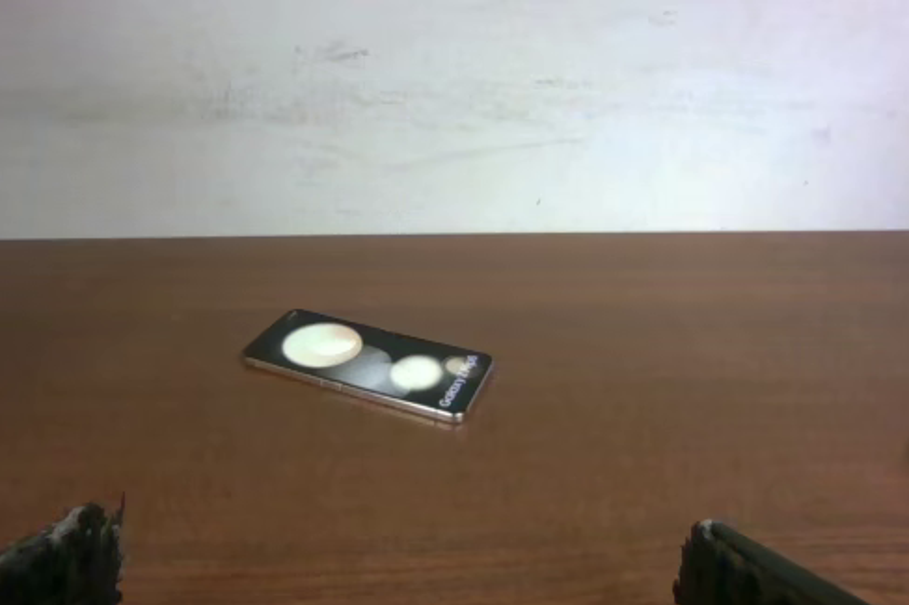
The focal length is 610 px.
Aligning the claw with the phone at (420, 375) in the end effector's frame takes 0.6 centimetres to the right and 13.1 centimetres down.
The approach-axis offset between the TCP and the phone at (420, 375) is 28.5 centimetres.
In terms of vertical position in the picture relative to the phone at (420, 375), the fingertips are further down.
